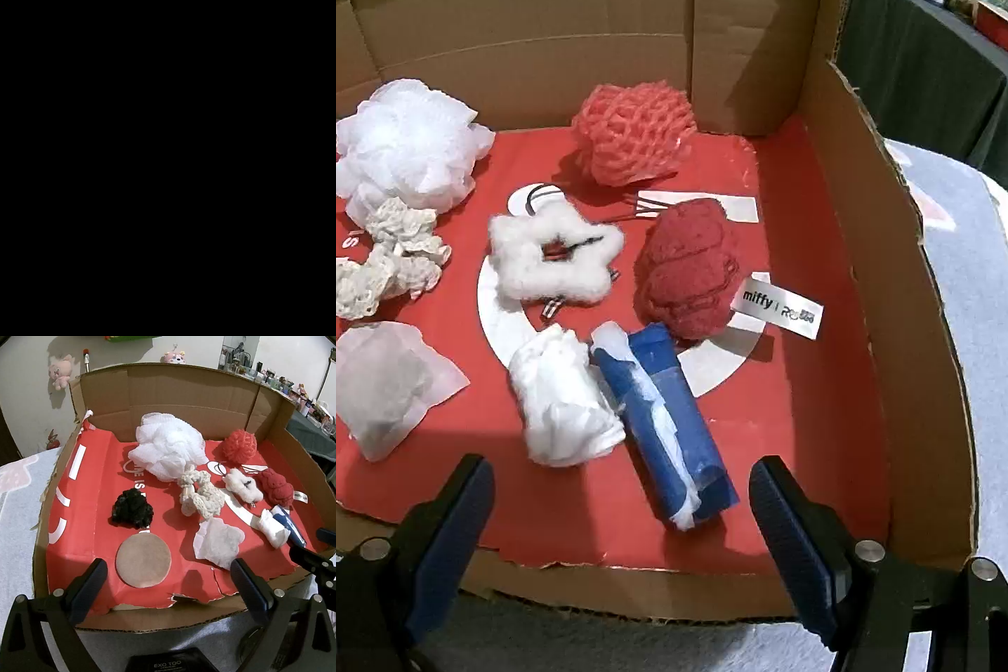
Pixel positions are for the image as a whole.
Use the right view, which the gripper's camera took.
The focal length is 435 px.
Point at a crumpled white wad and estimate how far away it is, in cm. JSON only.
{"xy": [562, 400], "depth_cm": 15.0}
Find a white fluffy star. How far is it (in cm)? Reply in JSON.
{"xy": [553, 259], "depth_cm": 19.5}
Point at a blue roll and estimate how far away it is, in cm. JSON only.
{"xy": [664, 414], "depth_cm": 14.5}
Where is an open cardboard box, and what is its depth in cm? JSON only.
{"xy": [869, 195], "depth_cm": 14.1}
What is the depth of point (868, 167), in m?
0.14
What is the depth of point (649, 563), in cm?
13.4
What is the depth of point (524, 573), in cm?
11.5
